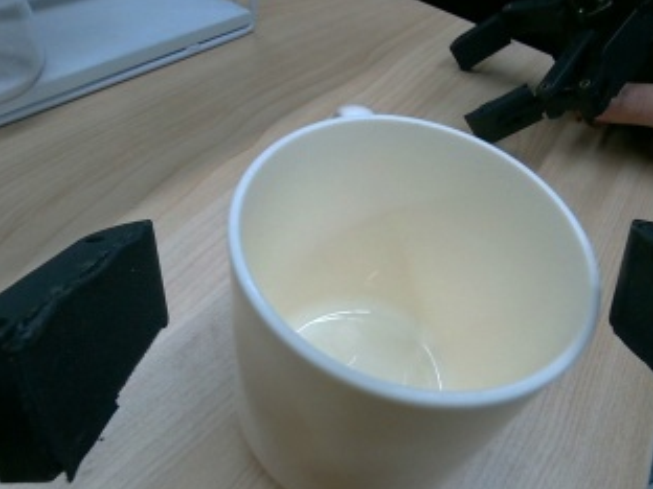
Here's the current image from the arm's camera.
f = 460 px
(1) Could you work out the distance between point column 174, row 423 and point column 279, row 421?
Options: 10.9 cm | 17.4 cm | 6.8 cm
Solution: 6.8 cm
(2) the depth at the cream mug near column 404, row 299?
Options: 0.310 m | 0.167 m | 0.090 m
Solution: 0.167 m
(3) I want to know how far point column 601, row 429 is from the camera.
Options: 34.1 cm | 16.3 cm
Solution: 16.3 cm
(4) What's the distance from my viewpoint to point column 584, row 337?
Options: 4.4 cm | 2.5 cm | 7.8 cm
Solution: 7.8 cm
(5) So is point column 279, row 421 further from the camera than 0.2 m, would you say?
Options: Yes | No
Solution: No
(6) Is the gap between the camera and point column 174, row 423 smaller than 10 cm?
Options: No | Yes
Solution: No
